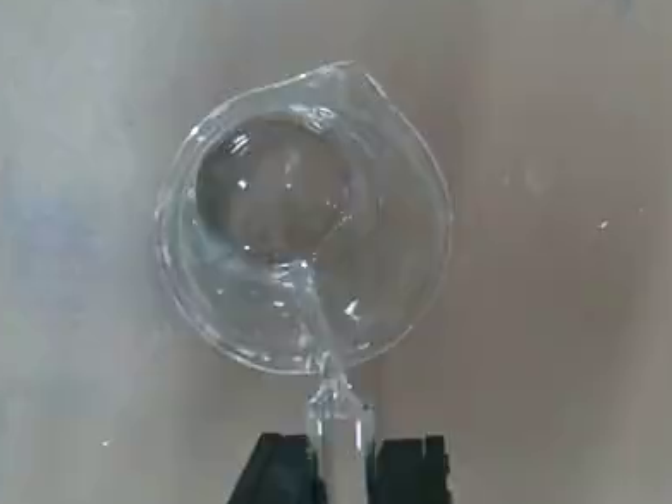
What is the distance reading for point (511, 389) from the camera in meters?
0.303

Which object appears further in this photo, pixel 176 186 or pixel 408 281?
pixel 408 281

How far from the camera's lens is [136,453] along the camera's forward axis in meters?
0.282

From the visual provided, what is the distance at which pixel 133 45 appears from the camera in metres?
0.253

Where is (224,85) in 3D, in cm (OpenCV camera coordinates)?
(-4.2, -6.4, 26.0)

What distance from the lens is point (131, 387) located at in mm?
276

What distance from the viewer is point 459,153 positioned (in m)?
0.279

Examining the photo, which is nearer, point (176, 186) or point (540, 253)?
point (176, 186)

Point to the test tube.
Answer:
[337,444]

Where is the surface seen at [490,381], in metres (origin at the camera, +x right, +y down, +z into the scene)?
(0.071, 0.059, 0.301)

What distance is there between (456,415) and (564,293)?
0.247ft

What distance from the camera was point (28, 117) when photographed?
9.92 inches

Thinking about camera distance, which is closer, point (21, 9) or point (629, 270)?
point (21, 9)

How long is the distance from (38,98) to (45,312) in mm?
80

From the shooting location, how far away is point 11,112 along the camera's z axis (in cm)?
25.1

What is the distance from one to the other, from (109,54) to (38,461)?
0.535 feet

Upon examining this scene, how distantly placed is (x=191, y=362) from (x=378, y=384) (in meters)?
0.080

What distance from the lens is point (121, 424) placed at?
0.278m
